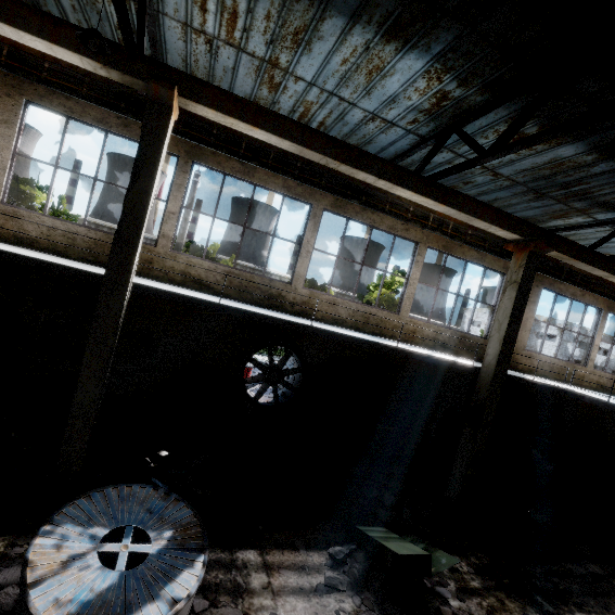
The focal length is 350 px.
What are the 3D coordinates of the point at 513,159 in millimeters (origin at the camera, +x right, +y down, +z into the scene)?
(5367, -3861, 9346)

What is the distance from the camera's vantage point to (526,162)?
9306 mm

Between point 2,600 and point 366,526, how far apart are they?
19.5 feet

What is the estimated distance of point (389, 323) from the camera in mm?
12241

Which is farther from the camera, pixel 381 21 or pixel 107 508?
pixel 381 21

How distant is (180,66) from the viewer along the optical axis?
8654 mm

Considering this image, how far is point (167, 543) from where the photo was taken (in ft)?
14.7

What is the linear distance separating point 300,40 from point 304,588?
32.9 ft

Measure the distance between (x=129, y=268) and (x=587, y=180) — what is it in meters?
11.5

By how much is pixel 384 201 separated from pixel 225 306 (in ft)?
22.1

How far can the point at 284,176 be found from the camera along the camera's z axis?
10.4m

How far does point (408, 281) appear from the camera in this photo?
1237cm

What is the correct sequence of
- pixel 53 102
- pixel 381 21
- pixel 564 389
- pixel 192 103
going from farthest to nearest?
1. pixel 564 389
2. pixel 53 102
3. pixel 192 103
4. pixel 381 21

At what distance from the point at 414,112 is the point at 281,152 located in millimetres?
3914

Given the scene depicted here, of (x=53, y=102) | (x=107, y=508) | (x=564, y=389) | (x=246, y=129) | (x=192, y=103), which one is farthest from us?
(x=564, y=389)

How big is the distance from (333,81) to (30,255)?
24.6 ft

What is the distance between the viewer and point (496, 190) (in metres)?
11.3

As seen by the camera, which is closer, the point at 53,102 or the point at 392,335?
the point at 53,102

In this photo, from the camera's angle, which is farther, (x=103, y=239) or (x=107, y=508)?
(x=103, y=239)

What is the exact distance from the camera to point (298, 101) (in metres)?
8.97

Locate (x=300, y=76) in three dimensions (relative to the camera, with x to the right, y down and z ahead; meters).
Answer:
(-0.16, -5.31, 7.98)

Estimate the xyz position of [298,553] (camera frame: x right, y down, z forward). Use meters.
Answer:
(-0.17, 4.61, 6.50)

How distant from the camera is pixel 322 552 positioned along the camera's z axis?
22.0 ft
